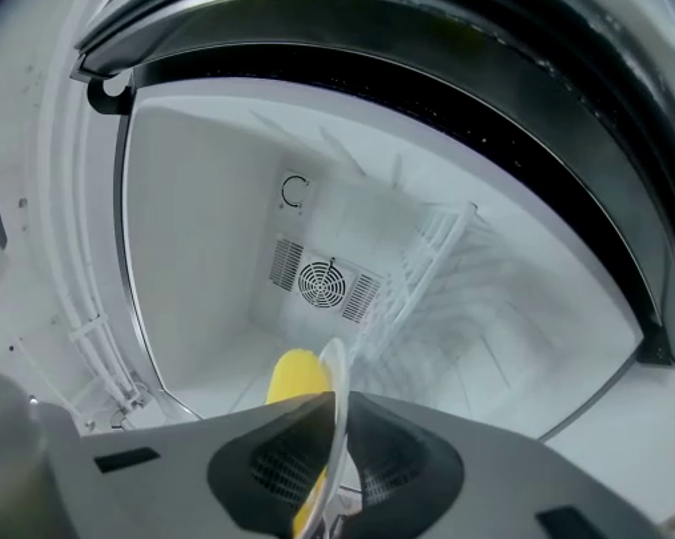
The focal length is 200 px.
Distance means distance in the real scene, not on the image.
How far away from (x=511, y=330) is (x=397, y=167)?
24.8cm

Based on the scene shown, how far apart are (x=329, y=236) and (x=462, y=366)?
0.944 ft

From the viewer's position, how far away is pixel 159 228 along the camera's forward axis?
156mm

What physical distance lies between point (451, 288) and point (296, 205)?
269 mm

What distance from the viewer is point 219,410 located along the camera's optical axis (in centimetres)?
23.9

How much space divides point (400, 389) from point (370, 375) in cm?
7.0

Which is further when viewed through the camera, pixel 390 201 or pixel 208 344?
pixel 208 344

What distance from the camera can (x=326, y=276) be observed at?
0.323 metres

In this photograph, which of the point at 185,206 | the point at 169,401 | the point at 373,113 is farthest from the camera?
the point at 169,401

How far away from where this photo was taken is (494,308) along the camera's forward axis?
0.249m

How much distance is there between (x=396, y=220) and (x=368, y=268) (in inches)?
3.26

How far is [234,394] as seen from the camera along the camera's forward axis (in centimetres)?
27.1

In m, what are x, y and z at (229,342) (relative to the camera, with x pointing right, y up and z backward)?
(-0.213, -0.140, -0.352)

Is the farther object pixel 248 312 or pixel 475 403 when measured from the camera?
pixel 248 312

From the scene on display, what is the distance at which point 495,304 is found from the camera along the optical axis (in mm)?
249

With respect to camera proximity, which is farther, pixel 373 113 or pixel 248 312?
pixel 248 312

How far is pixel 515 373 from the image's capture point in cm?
16.2

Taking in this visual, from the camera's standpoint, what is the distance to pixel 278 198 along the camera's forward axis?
0.997 feet

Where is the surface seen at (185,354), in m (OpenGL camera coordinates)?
(-0.235, -0.125, -0.251)

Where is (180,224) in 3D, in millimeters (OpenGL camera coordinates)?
(-161, 50, -178)

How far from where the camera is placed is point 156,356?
0.195 m

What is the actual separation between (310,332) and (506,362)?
0.322 m

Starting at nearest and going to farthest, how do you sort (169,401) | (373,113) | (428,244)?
(373,113), (428,244), (169,401)
